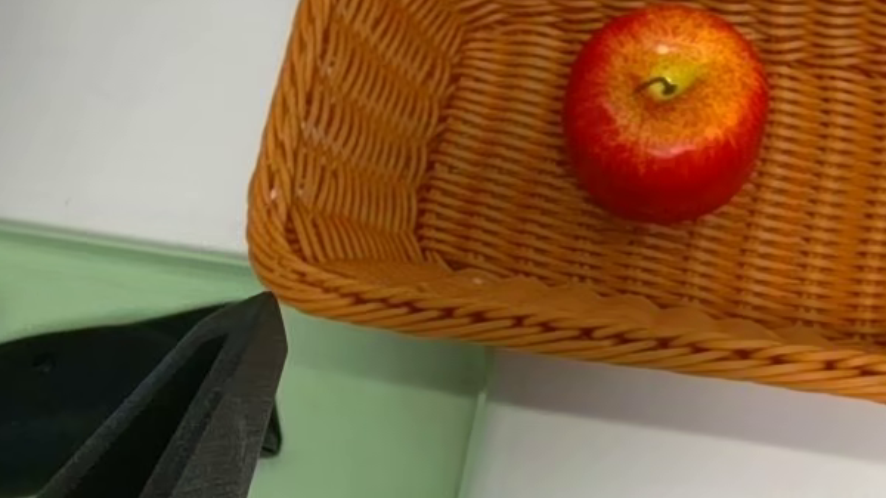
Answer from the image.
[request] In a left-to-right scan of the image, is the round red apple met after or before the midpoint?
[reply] after
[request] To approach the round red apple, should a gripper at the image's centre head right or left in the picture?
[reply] right
